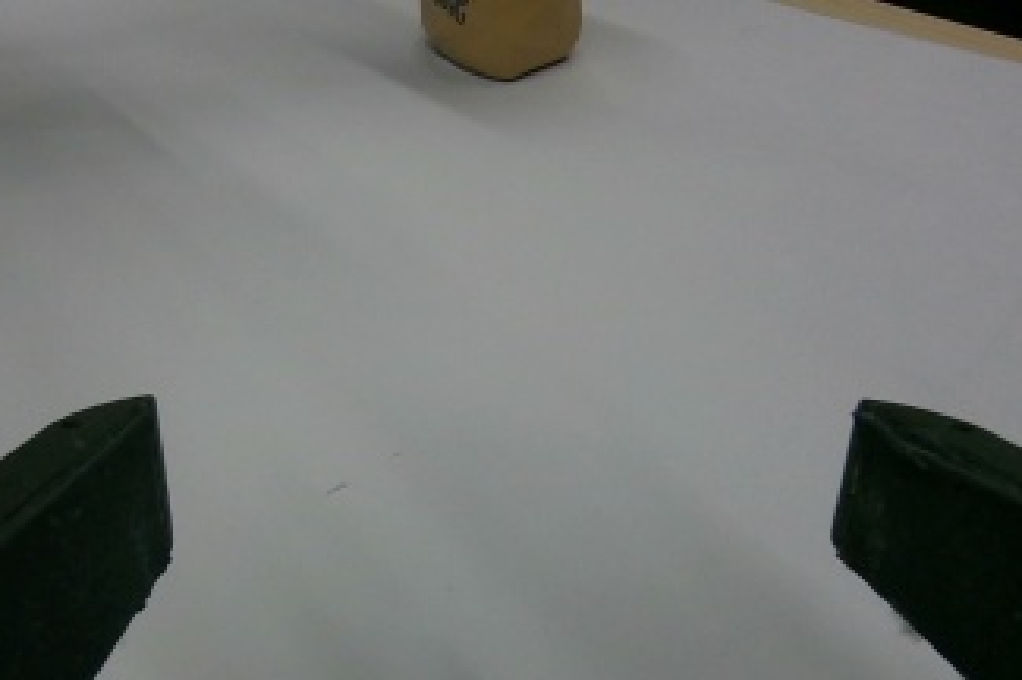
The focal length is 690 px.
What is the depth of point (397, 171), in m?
0.289
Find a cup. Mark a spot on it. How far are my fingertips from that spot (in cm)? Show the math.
Where the fingertips would meet: pixel (493, 416), depth ≈ 11.2 cm
Cup: pixel (501, 33), depth ≈ 31.9 cm
Ahead = object depth − fingertip depth = 31.9 − 11.2 = 20.7 cm
Right of the fingertips ≈ 2.0 cm
Down from the fingertips ≈ -16.7 cm
Straight-line distance = √(ahead² + right² + down²) = √(20.7² + 2.0² + (-16.7)²) = 26.7 cm
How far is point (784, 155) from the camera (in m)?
0.285
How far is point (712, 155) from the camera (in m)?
0.287
